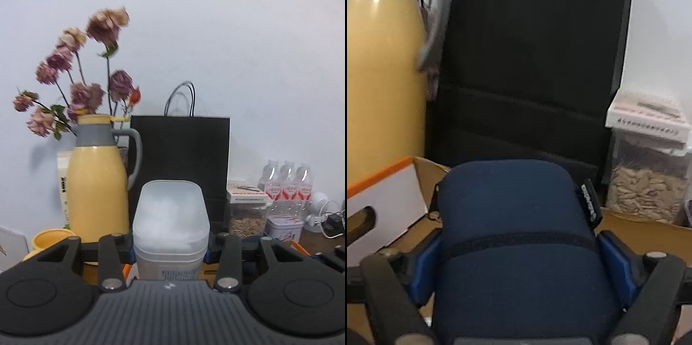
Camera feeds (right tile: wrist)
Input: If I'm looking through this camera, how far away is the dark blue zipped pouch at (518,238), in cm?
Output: Roughly 11 cm
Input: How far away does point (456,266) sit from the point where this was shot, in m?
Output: Roughly 0.10 m
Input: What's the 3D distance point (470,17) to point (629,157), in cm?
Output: Roughly 29 cm
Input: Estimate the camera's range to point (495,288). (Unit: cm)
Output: Roughly 9 cm
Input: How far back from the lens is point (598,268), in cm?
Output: Roughly 11 cm
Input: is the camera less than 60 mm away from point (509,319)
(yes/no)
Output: No
